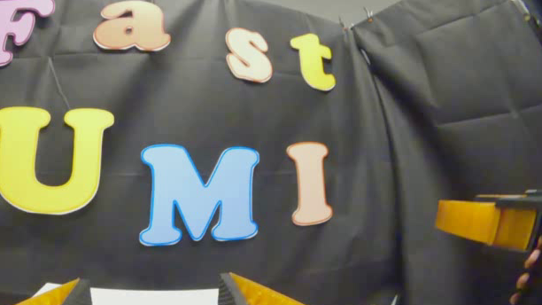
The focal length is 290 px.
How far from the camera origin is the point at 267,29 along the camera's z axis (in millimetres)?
1132

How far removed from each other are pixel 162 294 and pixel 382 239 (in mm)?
826

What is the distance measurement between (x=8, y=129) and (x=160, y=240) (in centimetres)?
57.1

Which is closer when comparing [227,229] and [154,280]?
[154,280]

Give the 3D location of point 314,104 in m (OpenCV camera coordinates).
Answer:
(0.187, -0.214, 1.133)

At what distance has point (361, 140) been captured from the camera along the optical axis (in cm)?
115.9

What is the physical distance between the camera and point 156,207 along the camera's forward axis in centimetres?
72.1

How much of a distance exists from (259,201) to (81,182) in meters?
0.542

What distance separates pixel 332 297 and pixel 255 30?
1.191m

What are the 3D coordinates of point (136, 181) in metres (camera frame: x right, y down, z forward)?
(-0.362, 0.092, 0.706)

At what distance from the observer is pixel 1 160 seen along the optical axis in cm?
48.4

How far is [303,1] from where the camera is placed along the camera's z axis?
2428mm

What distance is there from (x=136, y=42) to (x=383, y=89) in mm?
1084

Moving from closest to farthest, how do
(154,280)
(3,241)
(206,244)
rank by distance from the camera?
(3,241) → (154,280) → (206,244)

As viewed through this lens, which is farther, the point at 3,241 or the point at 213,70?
the point at 213,70

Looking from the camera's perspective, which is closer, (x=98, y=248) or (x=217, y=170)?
(x=98, y=248)

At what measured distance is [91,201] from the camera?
62.4cm

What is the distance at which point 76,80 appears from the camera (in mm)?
666

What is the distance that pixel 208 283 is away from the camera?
0.764 metres

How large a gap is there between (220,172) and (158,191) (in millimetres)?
203

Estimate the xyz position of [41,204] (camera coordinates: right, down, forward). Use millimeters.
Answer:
(-570, 159, 534)

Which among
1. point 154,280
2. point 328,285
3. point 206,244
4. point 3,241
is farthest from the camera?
point 328,285

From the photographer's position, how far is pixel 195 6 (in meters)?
0.966
